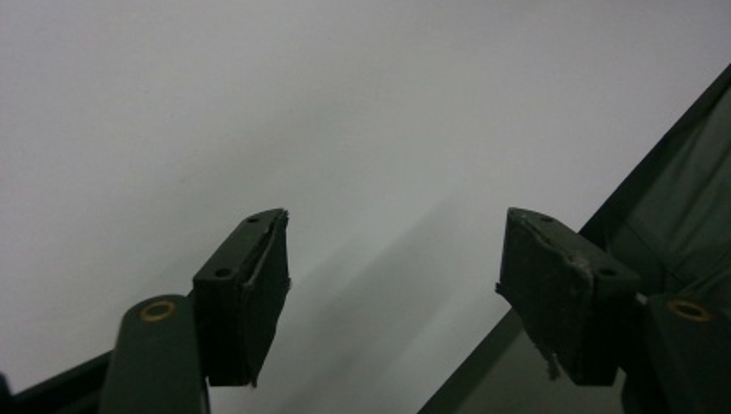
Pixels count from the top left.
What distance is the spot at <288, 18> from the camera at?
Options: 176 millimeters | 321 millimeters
176 millimeters
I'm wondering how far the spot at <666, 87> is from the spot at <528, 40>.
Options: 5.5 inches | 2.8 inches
2.8 inches
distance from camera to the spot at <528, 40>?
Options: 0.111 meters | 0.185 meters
0.185 meters
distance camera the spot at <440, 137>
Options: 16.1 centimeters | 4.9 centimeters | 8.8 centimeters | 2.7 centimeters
16.1 centimeters
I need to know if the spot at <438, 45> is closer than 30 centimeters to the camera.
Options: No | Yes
Yes
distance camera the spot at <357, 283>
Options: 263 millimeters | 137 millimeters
137 millimeters
